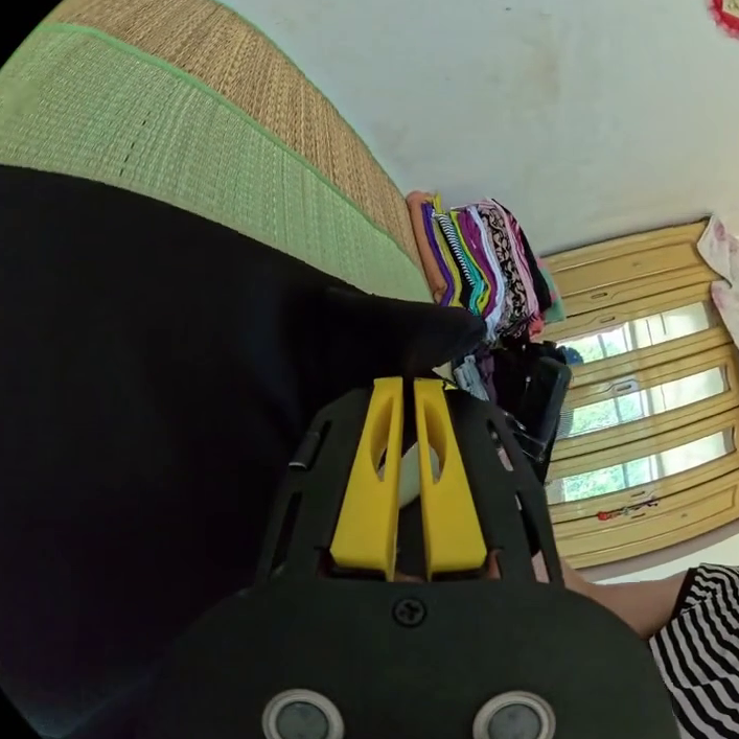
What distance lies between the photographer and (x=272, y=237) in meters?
0.294

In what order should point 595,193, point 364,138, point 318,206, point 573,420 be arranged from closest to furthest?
point 318,206, point 364,138, point 595,193, point 573,420

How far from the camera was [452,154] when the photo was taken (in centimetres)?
76.9

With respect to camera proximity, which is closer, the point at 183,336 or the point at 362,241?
the point at 183,336

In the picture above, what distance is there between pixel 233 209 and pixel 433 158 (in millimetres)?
803

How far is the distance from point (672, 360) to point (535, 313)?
1308 millimetres

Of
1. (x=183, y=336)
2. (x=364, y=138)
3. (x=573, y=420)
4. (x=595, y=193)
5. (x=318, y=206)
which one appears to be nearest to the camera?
(x=183, y=336)

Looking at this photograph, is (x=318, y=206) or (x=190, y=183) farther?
(x=318, y=206)

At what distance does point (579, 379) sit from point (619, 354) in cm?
29.9

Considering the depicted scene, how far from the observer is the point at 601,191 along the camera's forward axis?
0.920 meters

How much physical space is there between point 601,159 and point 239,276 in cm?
130.9

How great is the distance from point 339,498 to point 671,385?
82.74 inches

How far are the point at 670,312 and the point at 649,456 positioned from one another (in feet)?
3.001

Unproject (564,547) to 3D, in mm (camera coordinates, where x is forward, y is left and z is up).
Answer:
(1447, -1288, -1191)

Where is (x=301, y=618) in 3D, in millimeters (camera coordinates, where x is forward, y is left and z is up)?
(44, 15, -48)

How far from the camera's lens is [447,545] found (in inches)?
2.36

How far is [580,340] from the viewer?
1455mm

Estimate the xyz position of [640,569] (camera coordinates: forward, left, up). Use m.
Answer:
(1.113, -1.799, -1.344)

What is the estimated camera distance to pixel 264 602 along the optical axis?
47 millimetres

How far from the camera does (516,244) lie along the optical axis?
0.837 metres

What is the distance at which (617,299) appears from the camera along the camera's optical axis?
4.308ft

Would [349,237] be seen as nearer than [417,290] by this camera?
Yes

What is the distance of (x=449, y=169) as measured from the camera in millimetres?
839
